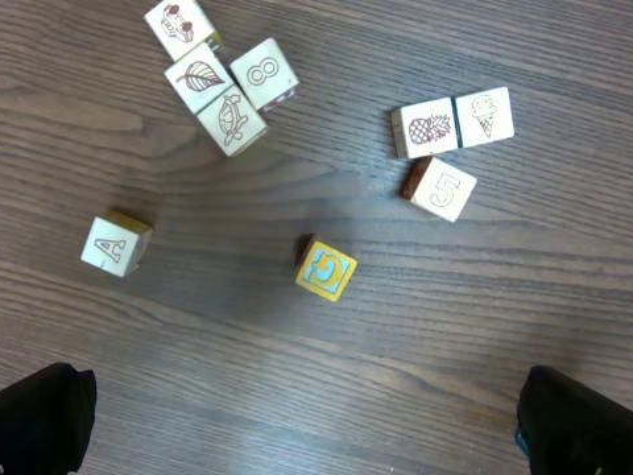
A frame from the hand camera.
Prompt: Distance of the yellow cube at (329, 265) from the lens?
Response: 0.265m

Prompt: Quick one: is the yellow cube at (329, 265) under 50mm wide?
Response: Yes

